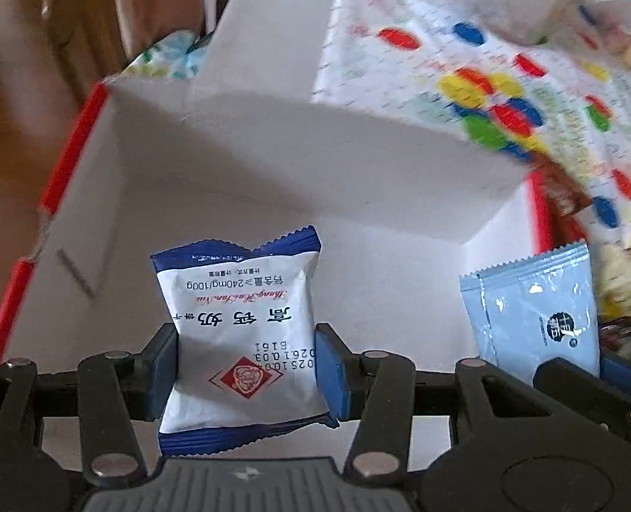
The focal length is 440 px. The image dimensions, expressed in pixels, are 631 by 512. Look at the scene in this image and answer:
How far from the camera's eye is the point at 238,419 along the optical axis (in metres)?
0.139

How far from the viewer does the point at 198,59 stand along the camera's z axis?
66.4 centimetres

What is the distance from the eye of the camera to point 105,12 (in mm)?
522

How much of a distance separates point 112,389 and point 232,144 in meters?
0.222

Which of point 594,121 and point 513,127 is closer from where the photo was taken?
point 513,127

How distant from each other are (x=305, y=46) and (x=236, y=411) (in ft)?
1.280

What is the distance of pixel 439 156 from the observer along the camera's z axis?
0.269 m

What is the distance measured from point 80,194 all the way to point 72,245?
0.030 m

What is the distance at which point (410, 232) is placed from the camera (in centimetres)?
34.6

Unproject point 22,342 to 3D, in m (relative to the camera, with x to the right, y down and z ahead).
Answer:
(-0.138, 0.044, 0.179)

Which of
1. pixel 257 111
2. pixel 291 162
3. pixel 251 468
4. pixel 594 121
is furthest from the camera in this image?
pixel 594 121

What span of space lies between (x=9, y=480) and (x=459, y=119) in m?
0.449

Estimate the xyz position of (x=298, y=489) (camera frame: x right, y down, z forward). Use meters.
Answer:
(-0.001, 0.034, 0.059)

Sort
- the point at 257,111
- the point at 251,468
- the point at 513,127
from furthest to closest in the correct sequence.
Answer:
the point at 513,127, the point at 257,111, the point at 251,468

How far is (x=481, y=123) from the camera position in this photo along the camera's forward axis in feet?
1.389

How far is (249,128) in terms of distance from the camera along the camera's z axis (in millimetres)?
264

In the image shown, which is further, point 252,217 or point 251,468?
point 252,217

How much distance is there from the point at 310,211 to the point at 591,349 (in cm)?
23.2

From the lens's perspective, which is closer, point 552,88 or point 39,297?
point 39,297

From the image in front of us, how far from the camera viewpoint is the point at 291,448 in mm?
264

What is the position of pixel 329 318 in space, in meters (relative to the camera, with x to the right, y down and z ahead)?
(0.010, 0.043, 0.308)

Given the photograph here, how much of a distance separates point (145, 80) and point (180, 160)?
7.2 centimetres

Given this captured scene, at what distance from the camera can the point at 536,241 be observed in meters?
0.247
